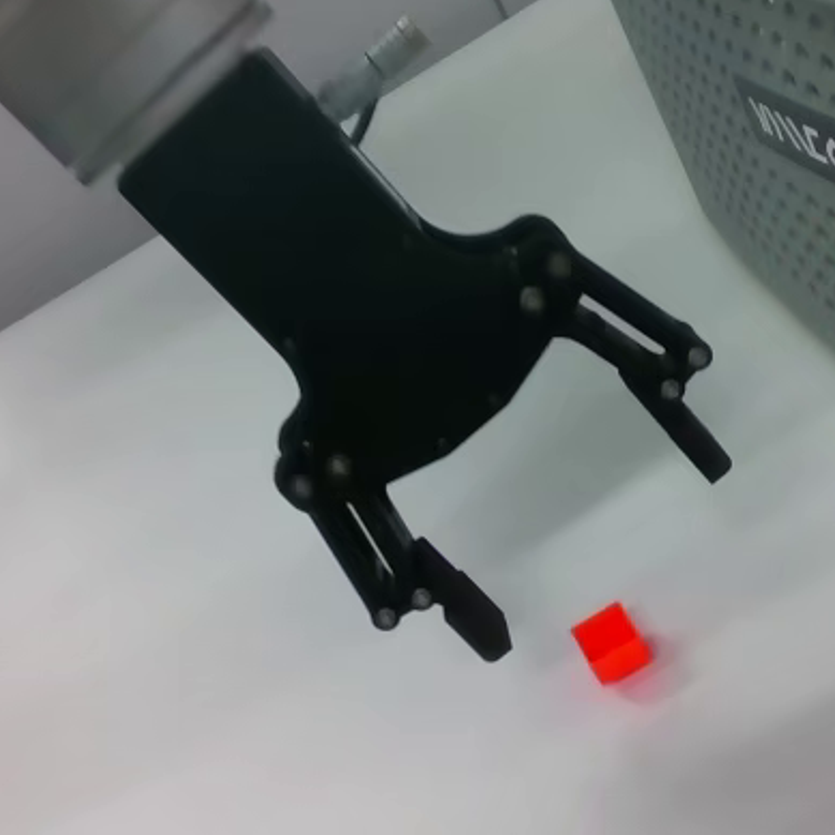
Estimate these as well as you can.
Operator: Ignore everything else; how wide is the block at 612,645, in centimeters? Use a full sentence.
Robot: The physical width of the block at 612,645 comes out to 1.6 cm.
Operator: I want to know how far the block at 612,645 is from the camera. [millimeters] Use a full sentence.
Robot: The distance between the lens and the block at 612,645 is 340 mm.
